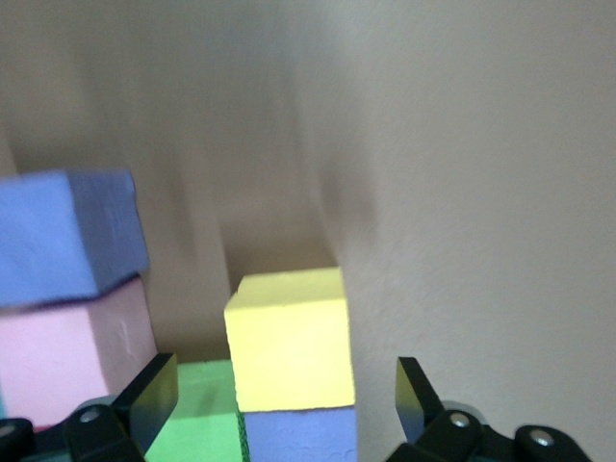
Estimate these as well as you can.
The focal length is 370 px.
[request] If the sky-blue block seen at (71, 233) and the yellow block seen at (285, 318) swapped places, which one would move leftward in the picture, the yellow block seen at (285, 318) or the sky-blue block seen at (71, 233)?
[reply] the yellow block
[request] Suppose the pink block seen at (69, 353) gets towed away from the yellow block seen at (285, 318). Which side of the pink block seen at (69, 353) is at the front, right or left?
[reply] left
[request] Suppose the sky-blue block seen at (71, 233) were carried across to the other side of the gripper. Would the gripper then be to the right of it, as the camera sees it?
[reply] no
